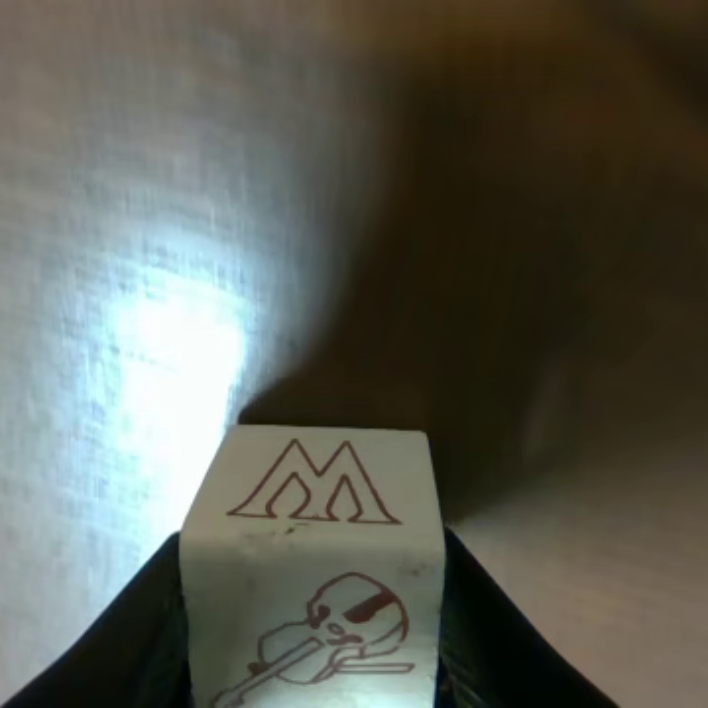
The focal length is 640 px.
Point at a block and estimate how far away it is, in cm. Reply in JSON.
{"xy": [313, 557], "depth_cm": 7.1}
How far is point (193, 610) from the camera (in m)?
0.075
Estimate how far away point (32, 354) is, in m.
0.102
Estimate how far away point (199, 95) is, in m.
0.083
